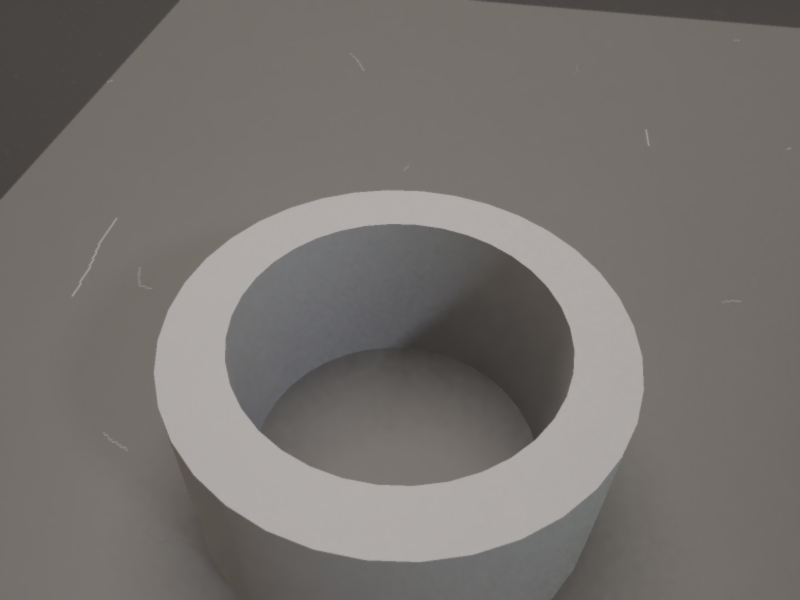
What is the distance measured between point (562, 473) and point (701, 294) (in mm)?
130

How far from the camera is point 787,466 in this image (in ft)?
0.635

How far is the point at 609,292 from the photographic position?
0.170 metres

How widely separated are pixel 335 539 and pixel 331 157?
0.637ft

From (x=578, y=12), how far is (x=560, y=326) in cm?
28.6

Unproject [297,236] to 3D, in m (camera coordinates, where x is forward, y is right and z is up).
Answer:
(0.182, -0.026, 0.016)

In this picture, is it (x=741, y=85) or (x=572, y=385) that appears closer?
(x=572, y=385)

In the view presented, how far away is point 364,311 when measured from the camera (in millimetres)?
207

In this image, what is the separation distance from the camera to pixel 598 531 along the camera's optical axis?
0.587 ft

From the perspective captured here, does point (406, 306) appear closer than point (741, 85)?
Yes

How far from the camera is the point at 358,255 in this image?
0.192 m

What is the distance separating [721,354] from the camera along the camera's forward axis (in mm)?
221

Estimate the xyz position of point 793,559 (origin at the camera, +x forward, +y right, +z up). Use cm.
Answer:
(17.5, 9.5, -6.3)

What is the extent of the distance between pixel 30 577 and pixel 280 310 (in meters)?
0.085

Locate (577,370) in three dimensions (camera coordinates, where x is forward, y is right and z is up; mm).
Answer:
(153, 37, -15)

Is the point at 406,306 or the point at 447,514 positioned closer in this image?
the point at 447,514

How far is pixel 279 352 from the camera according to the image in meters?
0.195

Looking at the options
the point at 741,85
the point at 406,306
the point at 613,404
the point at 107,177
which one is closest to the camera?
the point at 613,404

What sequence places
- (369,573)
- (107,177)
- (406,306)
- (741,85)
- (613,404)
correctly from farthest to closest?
(741,85)
(107,177)
(406,306)
(613,404)
(369,573)

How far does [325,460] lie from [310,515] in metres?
0.064

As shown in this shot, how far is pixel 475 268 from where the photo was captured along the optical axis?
0.621 feet

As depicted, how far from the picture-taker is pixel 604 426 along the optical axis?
14.3 cm

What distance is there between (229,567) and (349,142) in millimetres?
189
